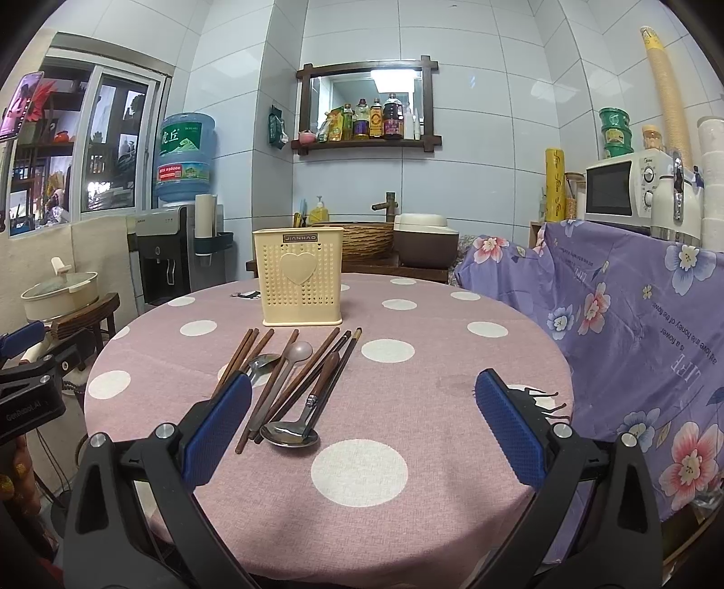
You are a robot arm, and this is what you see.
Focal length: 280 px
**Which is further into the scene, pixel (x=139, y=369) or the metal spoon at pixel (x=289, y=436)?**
Pixel (x=139, y=369).

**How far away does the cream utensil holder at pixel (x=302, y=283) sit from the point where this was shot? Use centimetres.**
43.0 cm.

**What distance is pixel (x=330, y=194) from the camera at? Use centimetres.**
140.2 cm.

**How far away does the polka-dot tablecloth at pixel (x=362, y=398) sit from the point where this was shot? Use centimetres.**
26.7 cm.

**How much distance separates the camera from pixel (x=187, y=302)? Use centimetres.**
55.0 cm.

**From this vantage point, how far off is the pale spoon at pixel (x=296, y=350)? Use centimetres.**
33.8 cm.

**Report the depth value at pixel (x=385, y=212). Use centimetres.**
137.3 cm.

